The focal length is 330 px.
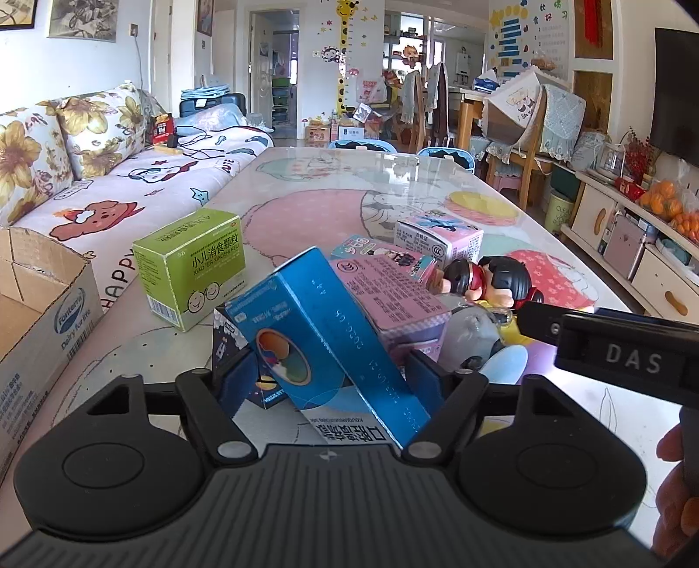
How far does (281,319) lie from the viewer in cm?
12.5

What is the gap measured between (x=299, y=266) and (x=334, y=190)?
1.456 feet

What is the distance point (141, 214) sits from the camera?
0.63m

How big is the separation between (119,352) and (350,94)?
13.238 ft

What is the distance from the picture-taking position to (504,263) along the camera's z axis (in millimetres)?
246

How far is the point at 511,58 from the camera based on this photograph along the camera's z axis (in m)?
1.99

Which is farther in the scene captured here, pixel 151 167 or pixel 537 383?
pixel 151 167

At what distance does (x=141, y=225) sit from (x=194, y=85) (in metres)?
2.37

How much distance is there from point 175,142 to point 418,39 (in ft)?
13.76

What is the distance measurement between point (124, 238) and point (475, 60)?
5.79 m

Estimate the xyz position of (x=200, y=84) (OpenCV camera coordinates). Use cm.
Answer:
(-117.1, -171.3, 233.5)

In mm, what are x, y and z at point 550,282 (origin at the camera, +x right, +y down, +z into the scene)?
(249, 6, 308)

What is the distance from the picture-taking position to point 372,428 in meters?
0.13

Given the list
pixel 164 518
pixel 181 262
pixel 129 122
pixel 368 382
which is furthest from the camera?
pixel 129 122

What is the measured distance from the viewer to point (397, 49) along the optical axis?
12.212ft

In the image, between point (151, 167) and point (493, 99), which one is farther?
point (493, 99)

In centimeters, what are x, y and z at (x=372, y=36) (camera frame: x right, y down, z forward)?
(49.2, -291.6, 310.7)

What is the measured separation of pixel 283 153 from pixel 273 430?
76.1 cm

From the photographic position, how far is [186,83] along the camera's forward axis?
2.17m

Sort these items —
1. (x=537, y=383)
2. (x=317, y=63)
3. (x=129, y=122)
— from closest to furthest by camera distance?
1. (x=537, y=383)
2. (x=129, y=122)
3. (x=317, y=63)

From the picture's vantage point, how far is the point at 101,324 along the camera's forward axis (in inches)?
8.74

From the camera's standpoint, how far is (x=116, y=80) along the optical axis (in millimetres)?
1206

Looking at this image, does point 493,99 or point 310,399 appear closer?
point 310,399
